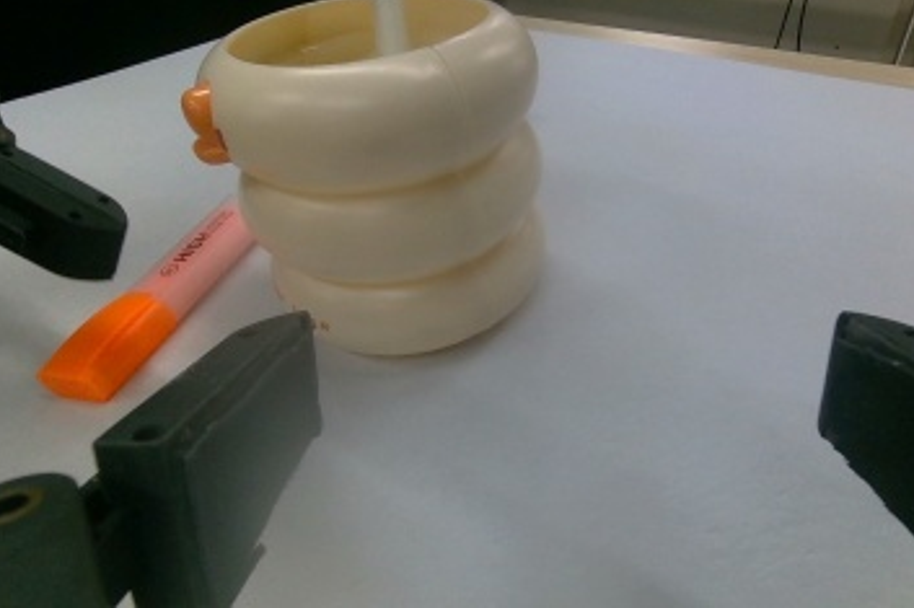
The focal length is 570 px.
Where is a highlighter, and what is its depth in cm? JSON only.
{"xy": [151, 306], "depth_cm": 20.8}
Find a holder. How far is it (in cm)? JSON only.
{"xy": [389, 182], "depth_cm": 14.9}
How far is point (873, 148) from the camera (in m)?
0.283
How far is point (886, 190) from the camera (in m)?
0.255
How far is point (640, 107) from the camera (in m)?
0.342
